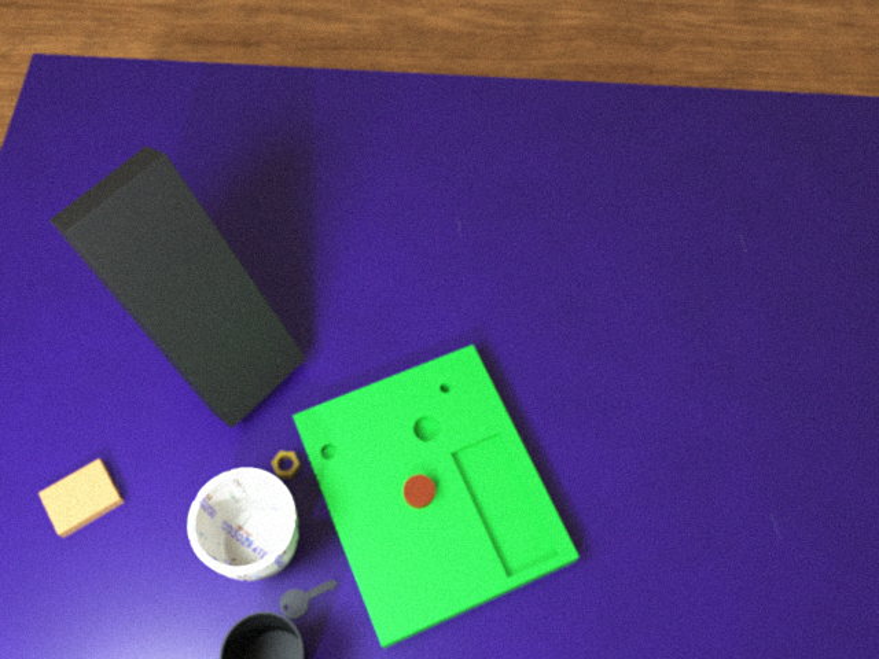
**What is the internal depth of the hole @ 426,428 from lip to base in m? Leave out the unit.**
0.011

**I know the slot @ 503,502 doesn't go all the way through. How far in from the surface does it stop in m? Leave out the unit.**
0.007

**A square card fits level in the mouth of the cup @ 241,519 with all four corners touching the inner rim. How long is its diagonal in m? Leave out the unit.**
0.065

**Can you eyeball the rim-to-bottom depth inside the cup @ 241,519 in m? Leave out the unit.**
0.066

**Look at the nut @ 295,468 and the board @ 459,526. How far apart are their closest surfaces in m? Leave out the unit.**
0.009

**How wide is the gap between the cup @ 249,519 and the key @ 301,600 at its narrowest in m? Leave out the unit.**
0.015

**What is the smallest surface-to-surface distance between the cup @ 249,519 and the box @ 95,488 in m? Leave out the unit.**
0.080

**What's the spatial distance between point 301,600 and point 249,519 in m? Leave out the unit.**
0.074

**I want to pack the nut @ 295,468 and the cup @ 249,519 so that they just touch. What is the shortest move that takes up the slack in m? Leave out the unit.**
0.021

